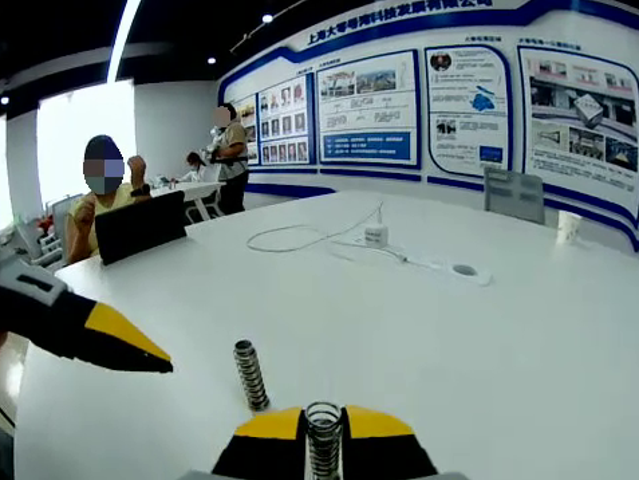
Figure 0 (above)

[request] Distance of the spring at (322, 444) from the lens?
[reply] 10 cm
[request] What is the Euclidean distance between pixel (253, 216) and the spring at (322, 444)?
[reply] 75 cm
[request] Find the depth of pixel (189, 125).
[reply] 415 cm
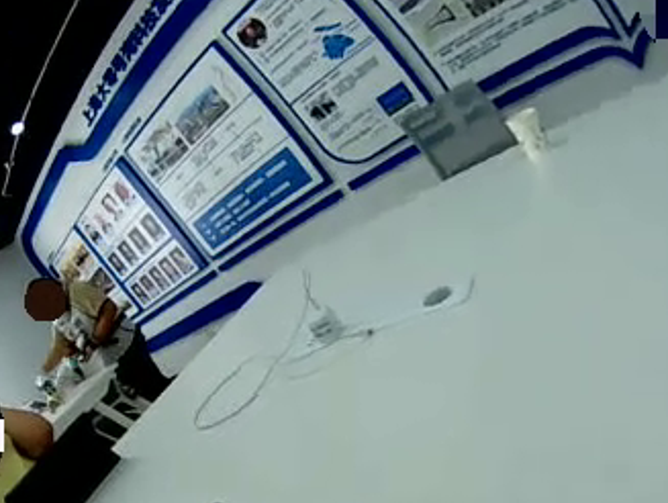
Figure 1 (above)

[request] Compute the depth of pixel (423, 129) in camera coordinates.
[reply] 182 cm
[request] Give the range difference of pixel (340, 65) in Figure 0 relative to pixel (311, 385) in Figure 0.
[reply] 226 cm
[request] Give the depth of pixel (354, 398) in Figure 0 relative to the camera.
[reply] 18 cm
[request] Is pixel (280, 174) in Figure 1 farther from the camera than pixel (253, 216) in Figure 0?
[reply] yes
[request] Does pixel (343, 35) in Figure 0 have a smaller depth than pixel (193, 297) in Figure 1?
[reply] yes
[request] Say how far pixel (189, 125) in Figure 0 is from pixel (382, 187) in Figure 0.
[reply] 353 cm
